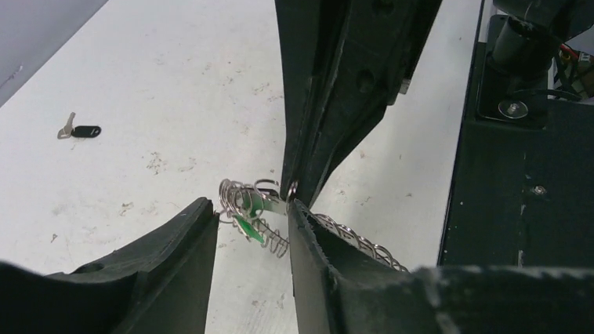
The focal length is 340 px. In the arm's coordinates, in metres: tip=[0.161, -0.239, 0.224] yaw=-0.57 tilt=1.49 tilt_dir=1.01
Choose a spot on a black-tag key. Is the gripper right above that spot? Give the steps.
Black-tag key: at (84, 131)
Spot straight below the gripper: (292, 309)
Gap right in the image: about -0.300 m
Gap up in the image: about 0.255 m
Image right, in the arm's axes = (cos(yaw), sin(yaw)) = (cos(-0.57), sin(-0.57)) = (0.842, -0.540)
Image up, in the arm's axes = (-sin(yaw), cos(yaw)) = (0.540, 0.842)
Move = gap right * image right + gap up * image up = -0.300 * (0.842, -0.540) + 0.255 * (0.540, 0.842) = (-0.115, 0.377) m
Target = tip + move = (0.161, -0.239) + (-0.115, 0.377) = (0.046, 0.138) m
Distance to move = sqrt((-0.115)^2 + 0.377^2) = 0.394 m
Lined up (within 0.02 m)? 0.394 >= 0.02, so no
